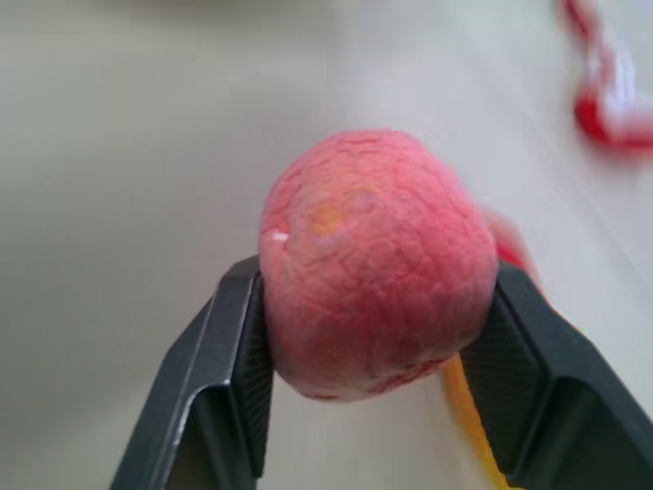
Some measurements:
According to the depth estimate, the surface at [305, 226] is 6.8 centimeters from the camera.
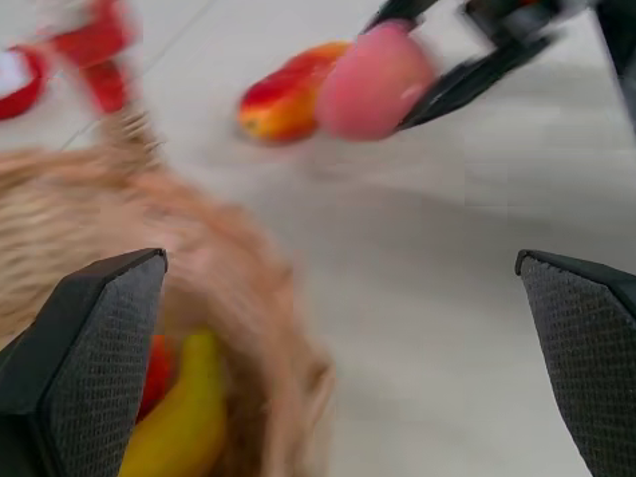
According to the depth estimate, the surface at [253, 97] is 34.4 centimeters from the camera.
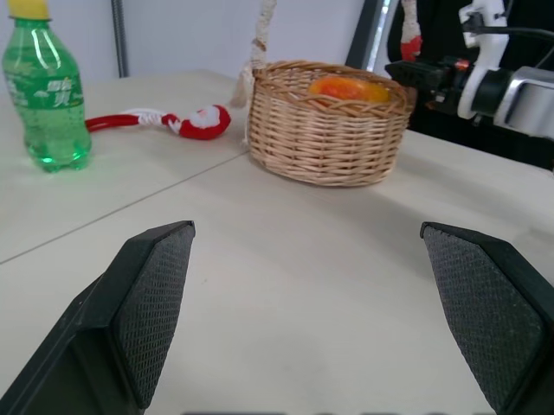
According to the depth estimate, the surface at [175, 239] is 8.8 centimeters from the camera.
